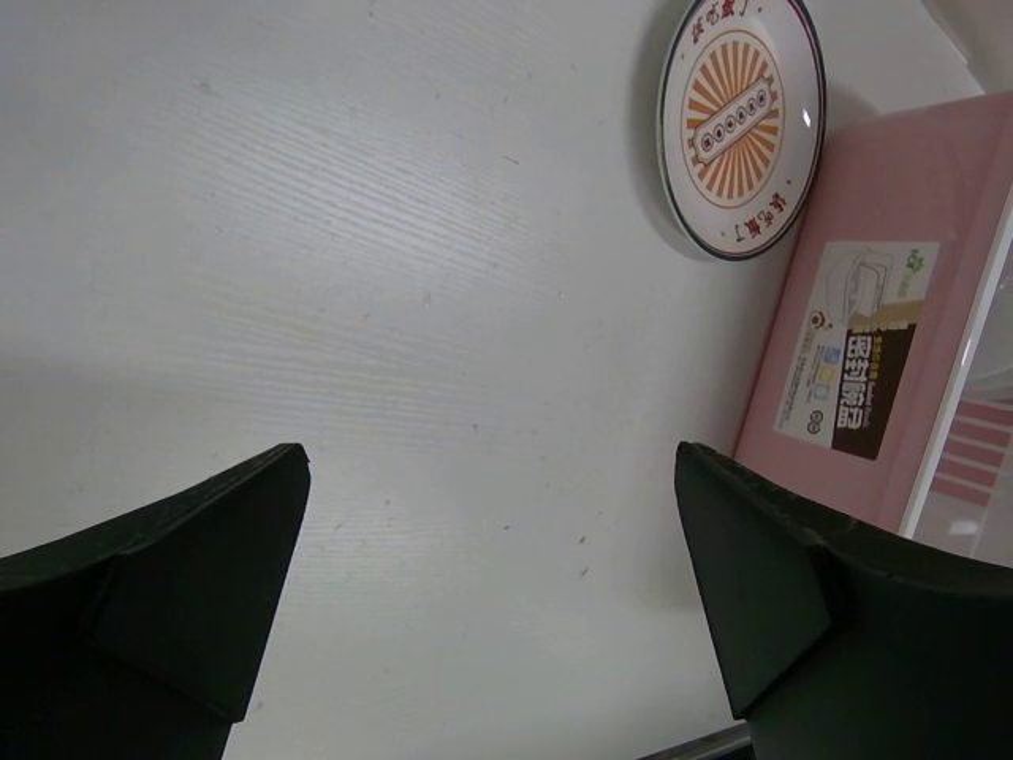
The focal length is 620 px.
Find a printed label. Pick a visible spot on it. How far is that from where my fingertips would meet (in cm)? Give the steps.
Where the fingertips would meet: pixel (486, 456), depth ~ 14.9 cm
Printed label: pixel (866, 300), depth ~ 43.0 cm
Ahead = object depth - fingertip depth = 43.0 - 14.9 = 28.1 cm
Right of the fingertips ~ 25.5 cm
Down from the fingertips ~ -7.8 cm
Straight-line distance = sqrt(ahead**2 + right**2 + down**2) = sqrt(28.1**2 + 25.5**2 + (-7.8)**2) = 38.7 cm
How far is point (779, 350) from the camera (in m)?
0.481
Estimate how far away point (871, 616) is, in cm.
6.9
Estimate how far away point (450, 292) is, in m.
0.324
